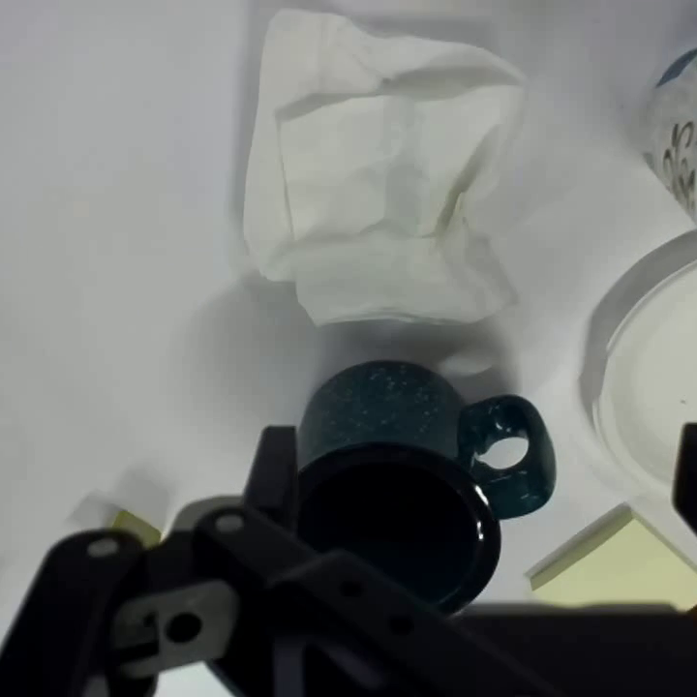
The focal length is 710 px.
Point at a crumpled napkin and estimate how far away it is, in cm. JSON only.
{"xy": [392, 185], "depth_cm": 33.0}
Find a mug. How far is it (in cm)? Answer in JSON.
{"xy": [379, 411], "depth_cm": 31.3}
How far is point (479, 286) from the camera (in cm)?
32.3
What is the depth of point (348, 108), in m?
0.314
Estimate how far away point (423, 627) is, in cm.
8.4
